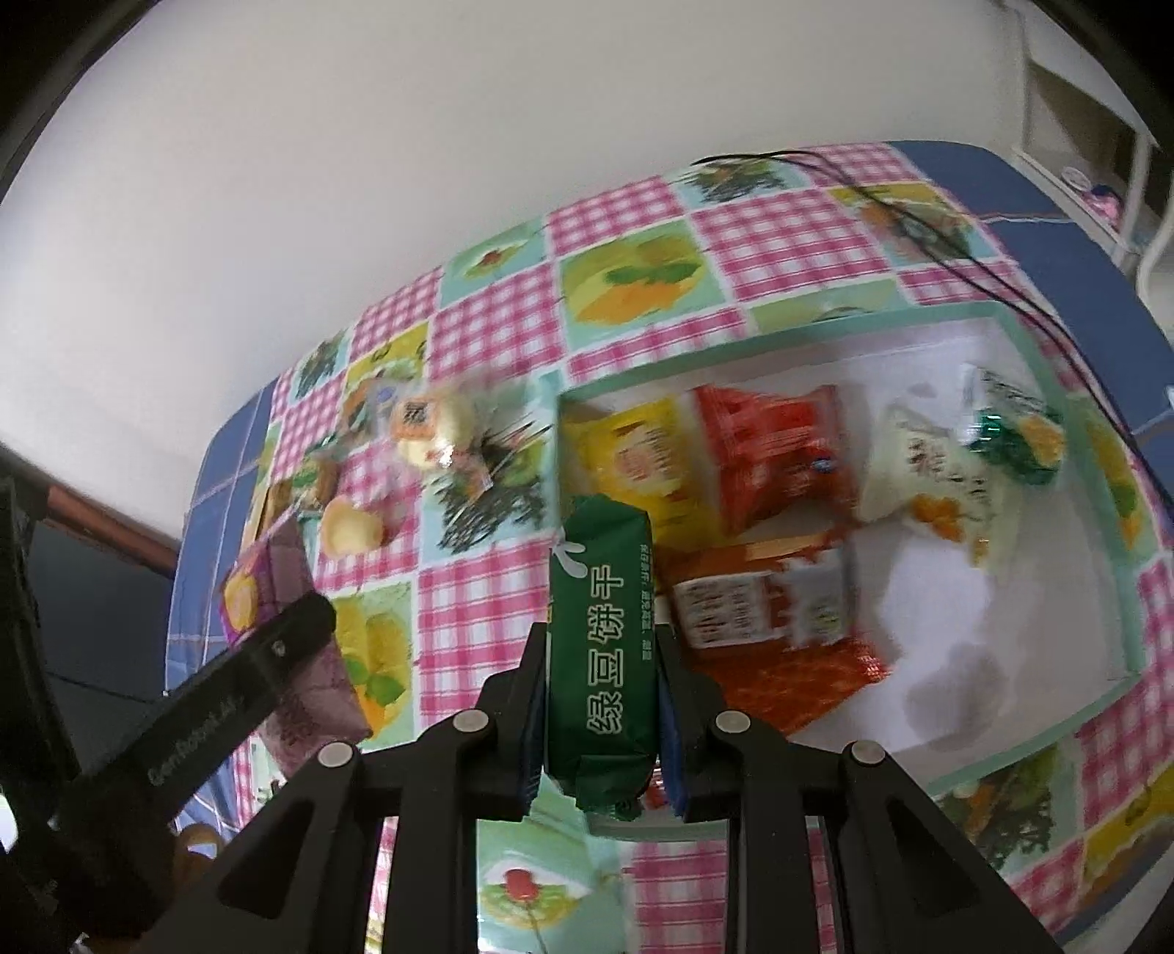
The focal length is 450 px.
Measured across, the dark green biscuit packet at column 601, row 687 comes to 23 mm.
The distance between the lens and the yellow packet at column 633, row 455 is 191 mm.
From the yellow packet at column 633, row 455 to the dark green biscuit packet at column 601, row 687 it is 119 mm.
